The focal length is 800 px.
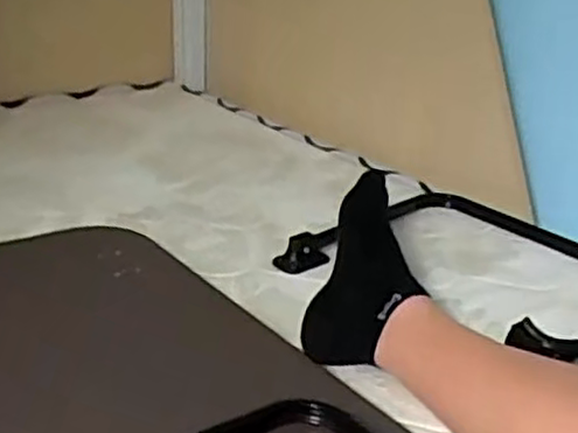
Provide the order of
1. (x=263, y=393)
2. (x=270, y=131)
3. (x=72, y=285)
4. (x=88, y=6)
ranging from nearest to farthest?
(x=263, y=393) → (x=72, y=285) → (x=270, y=131) → (x=88, y=6)

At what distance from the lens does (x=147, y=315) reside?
732mm

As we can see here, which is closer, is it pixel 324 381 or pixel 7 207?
pixel 324 381

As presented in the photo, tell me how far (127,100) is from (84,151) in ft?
0.641

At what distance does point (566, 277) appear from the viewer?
813 millimetres

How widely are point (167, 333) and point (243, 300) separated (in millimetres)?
87

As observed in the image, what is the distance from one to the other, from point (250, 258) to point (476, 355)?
0.318 meters

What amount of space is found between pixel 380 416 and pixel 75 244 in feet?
1.291

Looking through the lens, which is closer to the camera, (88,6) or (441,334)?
(441,334)

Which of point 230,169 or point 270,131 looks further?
point 270,131

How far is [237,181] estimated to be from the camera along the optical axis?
3.475 ft

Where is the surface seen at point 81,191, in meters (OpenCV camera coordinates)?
(-0.248, -0.029, 0.987)

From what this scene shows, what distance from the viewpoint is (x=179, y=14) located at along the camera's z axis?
1531mm

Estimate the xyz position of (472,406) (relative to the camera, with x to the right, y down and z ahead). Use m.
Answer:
(0.131, 0.136, 0.557)

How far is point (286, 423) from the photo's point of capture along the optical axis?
1.862 feet

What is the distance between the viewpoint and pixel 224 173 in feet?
3.544

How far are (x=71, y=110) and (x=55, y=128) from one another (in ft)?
0.204

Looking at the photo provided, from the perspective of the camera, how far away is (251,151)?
1168 mm

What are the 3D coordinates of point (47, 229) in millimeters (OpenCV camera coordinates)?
(-256, 14, 877)

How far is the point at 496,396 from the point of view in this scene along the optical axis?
54.8 cm

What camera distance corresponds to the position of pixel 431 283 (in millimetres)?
810

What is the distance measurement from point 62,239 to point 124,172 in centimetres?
24.7

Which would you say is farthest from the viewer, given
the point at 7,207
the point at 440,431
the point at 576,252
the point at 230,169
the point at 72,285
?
the point at 230,169
